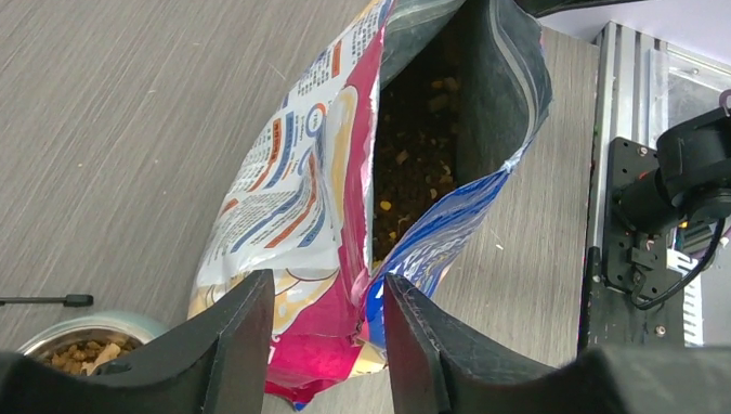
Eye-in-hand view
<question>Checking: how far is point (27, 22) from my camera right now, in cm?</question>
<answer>49.0</answer>
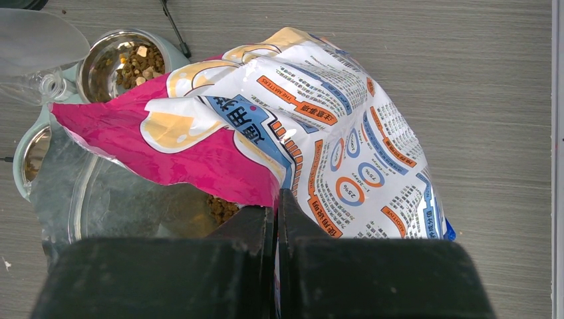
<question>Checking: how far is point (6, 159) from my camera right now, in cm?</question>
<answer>44.6</answer>
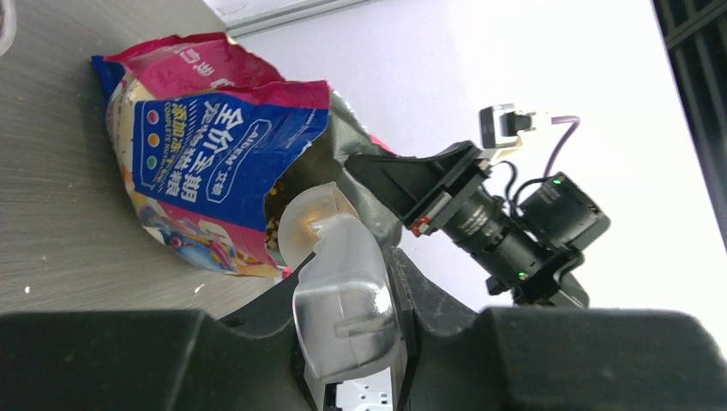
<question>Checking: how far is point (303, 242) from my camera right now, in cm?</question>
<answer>15.3</answer>
